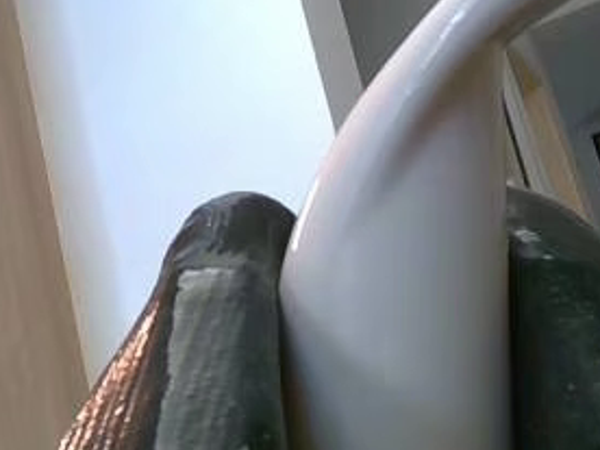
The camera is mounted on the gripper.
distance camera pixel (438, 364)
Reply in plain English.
Relative to the camera, pixel (438, 364) sits at a depth of 0.071 m.
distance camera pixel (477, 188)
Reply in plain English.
Relative to the camera, pixel (477, 188) sits at a depth of 0.071 m.
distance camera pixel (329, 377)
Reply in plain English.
Relative to the camera, pixel (329, 377) sits at a depth of 0.073 m.
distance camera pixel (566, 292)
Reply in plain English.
Relative to the camera, pixel (566, 292) sits at a depth of 0.068 m.
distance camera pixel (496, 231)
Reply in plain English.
Relative to the camera, pixel (496, 231) sits at a depth of 0.073 m.
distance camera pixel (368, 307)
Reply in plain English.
Relative to the camera, pixel (368, 307) sits at a depth of 0.071 m.
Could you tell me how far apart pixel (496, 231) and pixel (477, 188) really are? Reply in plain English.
Going straight from pixel (496, 231) to pixel (477, 188) covers 0.004 m.
